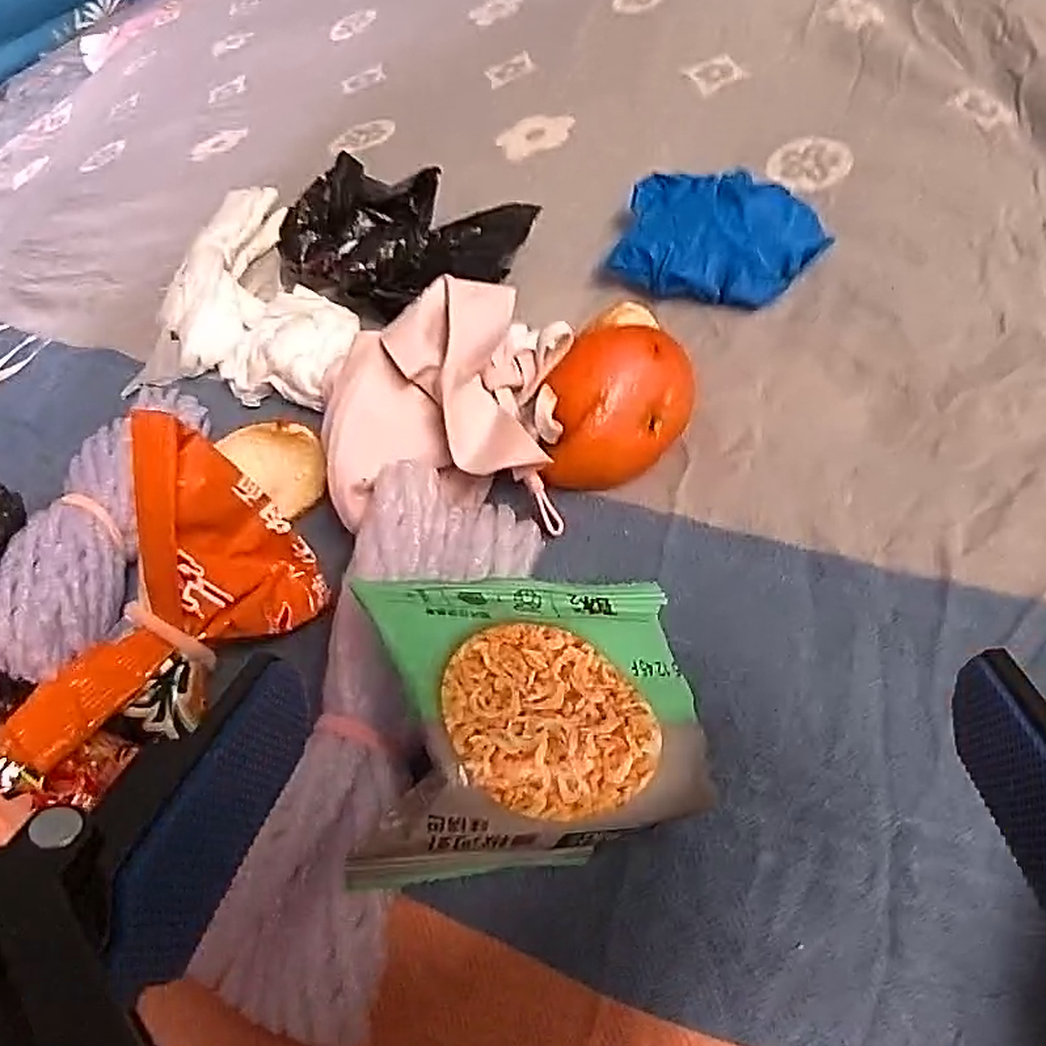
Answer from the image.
If the blue glove were picked up and set down at the green noodle packet, it would have traveled across the image to the left.
In image terms, the vertical direction the blue glove must move to reach the green noodle packet is down.
the depth move for the blue glove to reach the green noodle packet, relative to the camera, is closer
